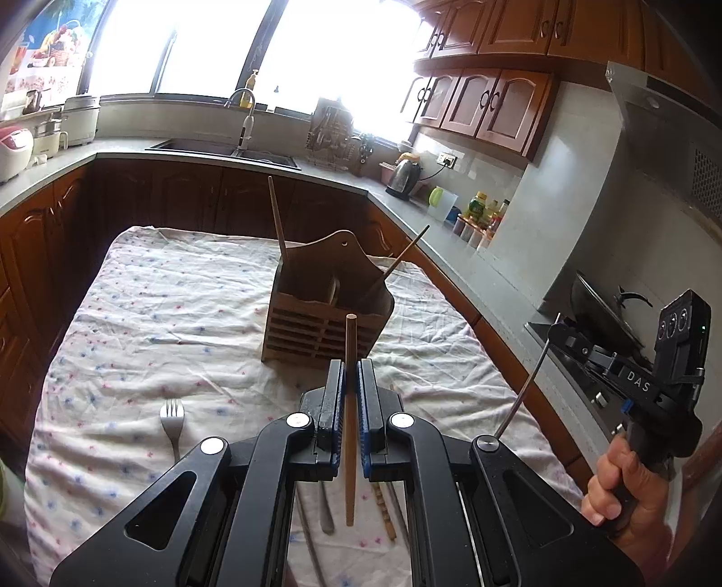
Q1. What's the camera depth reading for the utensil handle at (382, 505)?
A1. approx. 24.6 cm

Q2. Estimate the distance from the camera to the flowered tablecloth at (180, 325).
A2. approx. 35.4 cm

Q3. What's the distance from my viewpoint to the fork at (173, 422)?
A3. approx. 23.4 cm

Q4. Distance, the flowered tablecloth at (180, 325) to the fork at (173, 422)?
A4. approx. 16.2 cm

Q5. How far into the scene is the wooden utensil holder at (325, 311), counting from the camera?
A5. approx. 32.7 cm

